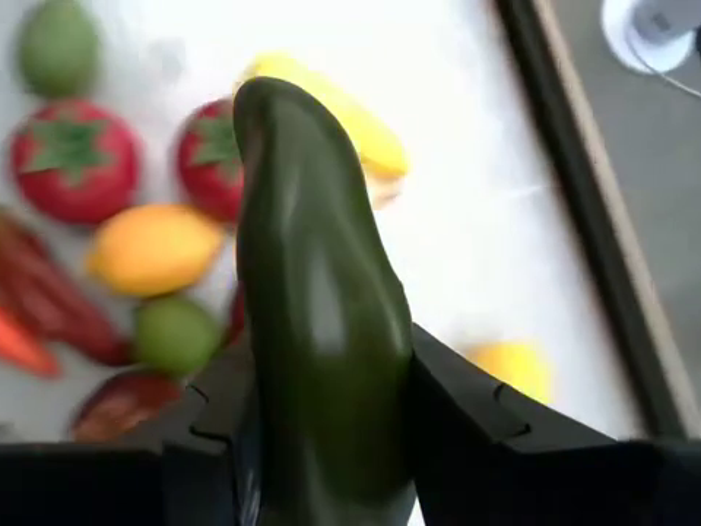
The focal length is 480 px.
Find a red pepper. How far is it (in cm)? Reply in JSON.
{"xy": [5, 249], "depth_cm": 26.5}
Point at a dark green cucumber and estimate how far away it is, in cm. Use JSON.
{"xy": [329, 319], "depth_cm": 8.1}
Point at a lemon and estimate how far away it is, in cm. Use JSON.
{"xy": [510, 360], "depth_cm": 29.2}
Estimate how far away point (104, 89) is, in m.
0.314
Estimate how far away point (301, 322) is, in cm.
8.1
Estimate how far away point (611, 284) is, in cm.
34.6
